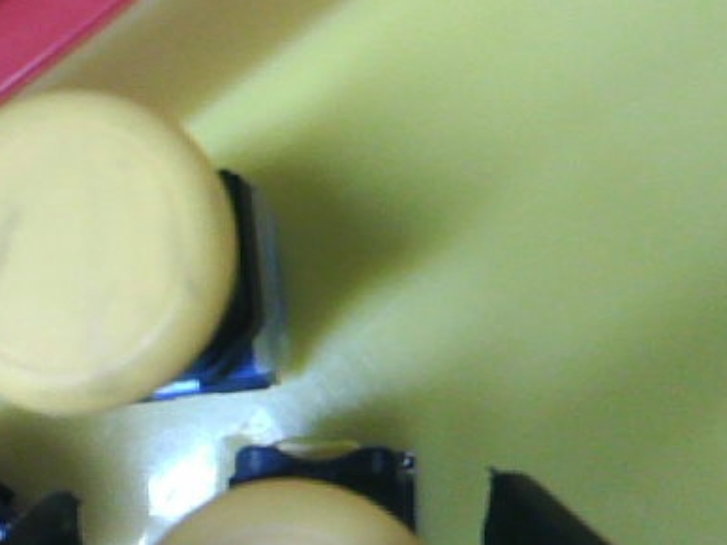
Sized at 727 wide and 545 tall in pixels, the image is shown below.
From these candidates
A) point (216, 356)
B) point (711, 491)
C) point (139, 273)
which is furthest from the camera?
point (711, 491)

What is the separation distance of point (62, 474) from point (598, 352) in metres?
0.104

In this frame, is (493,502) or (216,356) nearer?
(493,502)

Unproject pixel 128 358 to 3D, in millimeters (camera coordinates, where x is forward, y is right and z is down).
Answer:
(104, -27, 10)

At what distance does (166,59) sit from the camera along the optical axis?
6.58 inches

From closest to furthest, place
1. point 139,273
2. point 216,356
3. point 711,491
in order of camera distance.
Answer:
point 139,273, point 216,356, point 711,491

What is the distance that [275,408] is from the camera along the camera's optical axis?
174 millimetres

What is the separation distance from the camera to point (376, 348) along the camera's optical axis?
17.5cm

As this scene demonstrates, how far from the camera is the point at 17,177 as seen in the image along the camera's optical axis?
106 mm

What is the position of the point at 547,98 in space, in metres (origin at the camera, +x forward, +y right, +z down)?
(0.179, 0.034, -0.033)

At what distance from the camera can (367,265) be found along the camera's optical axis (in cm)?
17.7

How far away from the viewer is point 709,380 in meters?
0.169

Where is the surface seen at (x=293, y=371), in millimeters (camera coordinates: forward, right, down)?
(175, -13, 19)

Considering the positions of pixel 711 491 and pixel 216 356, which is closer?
pixel 216 356

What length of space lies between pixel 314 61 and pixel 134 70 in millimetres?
37

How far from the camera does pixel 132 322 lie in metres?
0.104

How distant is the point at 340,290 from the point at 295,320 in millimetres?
10

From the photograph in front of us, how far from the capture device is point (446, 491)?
0.170m

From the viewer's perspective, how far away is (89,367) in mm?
104

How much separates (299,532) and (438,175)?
0.094 meters

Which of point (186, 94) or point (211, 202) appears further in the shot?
point (186, 94)

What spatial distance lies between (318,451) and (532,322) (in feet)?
0.179
